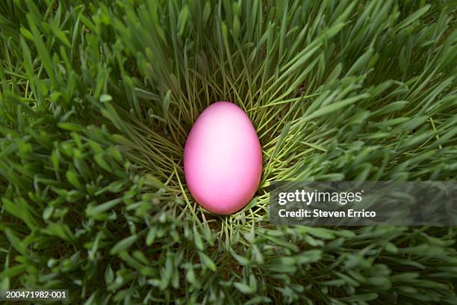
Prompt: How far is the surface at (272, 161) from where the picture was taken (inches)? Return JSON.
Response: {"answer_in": 13.3}

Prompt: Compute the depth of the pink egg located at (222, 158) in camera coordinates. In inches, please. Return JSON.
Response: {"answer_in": 12.2}

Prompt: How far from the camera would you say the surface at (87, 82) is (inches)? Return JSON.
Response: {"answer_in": 11.4}

